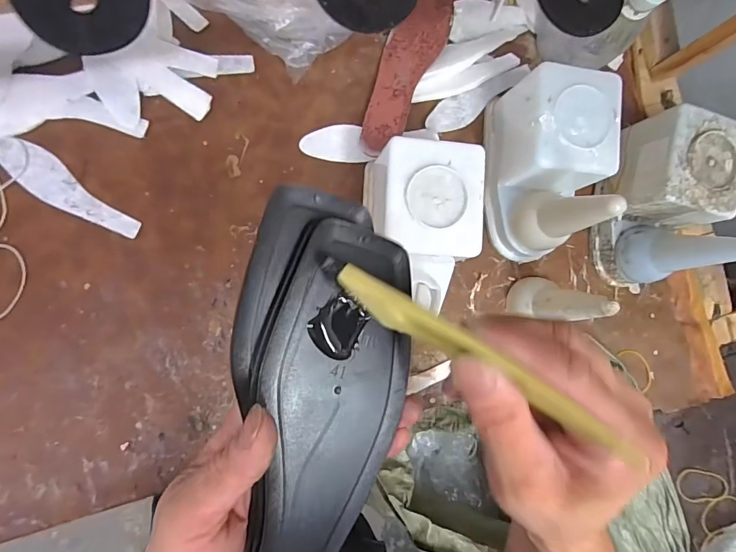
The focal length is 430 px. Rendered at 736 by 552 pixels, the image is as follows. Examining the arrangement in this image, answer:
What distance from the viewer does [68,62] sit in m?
0.46

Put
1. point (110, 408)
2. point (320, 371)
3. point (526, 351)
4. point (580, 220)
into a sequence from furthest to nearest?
point (110, 408), point (580, 220), point (320, 371), point (526, 351)

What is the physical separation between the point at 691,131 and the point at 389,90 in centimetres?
33.9

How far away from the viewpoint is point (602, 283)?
0.58 metres

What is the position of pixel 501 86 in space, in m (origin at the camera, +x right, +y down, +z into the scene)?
(0.171, -0.242, 0.551)

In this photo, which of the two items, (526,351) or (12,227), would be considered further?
(12,227)

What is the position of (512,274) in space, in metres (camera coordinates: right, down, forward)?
(0.187, -0.002, 0.555)

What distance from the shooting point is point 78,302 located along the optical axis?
471 millimetres

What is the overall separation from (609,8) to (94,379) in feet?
1.79

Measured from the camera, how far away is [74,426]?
1.530 ft

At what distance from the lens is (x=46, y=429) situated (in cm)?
46.1

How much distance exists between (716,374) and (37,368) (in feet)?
2.76

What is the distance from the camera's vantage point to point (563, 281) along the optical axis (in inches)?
22.37

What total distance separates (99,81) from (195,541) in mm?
480

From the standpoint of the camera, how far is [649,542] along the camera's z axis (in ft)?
1.88

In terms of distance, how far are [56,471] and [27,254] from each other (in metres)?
0.23

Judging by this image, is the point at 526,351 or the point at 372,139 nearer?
the point at 526,351

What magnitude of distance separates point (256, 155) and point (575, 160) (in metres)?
0.35

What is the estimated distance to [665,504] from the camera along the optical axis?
1.893ft

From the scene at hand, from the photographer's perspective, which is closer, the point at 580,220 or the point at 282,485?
the point at 282,485

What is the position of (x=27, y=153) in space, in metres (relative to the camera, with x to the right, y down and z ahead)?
(-0.361, -0.130, 0.461)

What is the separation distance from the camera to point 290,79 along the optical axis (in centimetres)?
51.1

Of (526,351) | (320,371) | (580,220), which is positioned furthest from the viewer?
(580,220)
